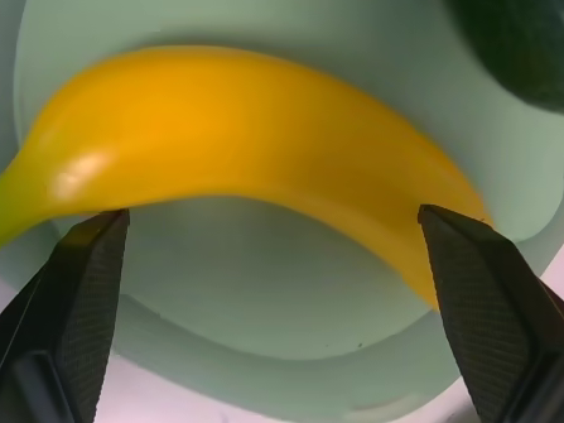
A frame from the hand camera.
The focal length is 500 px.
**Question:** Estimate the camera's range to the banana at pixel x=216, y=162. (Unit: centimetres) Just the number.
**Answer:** 11.4

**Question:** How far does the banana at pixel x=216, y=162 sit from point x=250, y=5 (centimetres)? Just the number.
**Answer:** 4.5

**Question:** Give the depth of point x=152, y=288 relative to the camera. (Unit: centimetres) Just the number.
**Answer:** 14.1

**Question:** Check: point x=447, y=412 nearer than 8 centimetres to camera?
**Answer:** no

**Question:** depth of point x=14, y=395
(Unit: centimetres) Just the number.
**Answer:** 7.1

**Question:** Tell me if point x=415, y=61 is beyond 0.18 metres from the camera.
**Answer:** no

